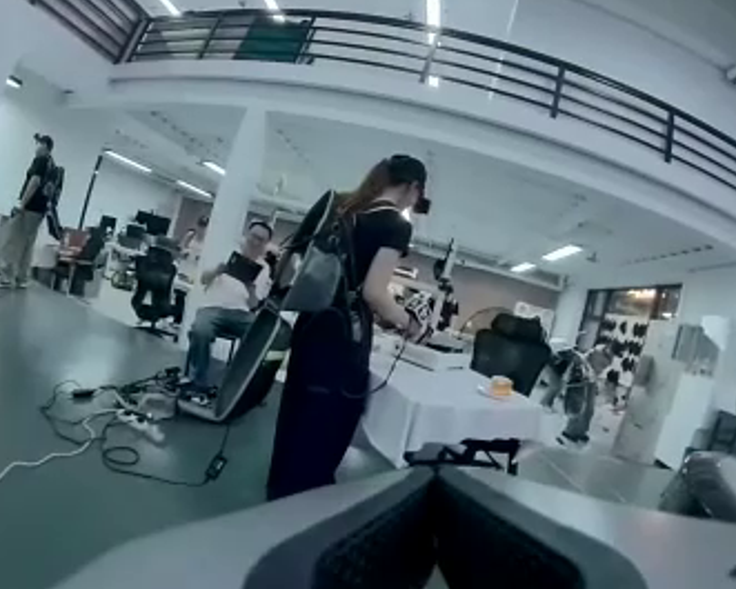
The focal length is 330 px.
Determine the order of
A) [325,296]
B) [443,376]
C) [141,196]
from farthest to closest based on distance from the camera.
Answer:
[141,196] → [443,376] → [325,296]

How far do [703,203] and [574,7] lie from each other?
2.629m

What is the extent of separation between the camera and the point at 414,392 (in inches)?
41.24

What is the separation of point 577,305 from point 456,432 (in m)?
5.221

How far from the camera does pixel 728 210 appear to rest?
6.615 feet

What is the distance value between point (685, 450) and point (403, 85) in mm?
4350

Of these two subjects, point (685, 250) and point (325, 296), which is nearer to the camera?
point (325, 296)

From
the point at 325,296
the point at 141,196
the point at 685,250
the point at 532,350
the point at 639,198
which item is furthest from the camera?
the point at 141,196

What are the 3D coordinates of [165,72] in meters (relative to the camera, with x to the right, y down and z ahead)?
(-2.250, -2.358, 3.077)

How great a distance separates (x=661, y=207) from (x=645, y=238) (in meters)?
1.527

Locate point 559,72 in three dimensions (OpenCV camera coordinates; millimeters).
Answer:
(1758, -2206, 2572)

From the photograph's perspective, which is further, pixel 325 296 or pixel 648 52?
pixel 648 52

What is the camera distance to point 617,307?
465.2 centimetres

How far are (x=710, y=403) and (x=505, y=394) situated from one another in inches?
115.41

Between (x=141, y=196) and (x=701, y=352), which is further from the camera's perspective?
(x=141, y=196)

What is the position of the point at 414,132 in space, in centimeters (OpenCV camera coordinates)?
(35.7, -136.6, 264.3)

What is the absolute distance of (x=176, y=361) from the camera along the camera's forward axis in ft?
9.088

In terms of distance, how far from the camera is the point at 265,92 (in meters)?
2.908

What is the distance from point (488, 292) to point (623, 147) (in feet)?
11.897

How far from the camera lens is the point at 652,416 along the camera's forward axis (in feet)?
9.305

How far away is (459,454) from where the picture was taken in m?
1.898

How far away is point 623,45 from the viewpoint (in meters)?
2.537

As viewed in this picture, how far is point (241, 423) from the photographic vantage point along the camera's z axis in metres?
2.024
